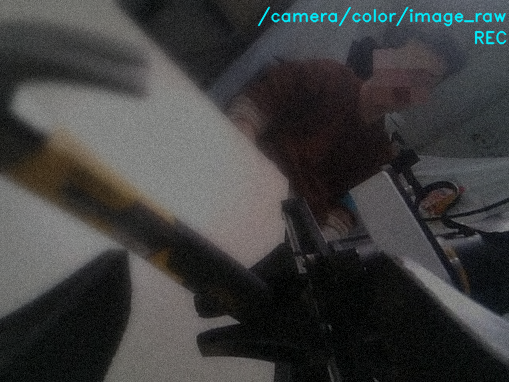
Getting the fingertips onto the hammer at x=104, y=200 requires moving 2.3 inches left, 0.3 inches up and 1.6 inches forward.
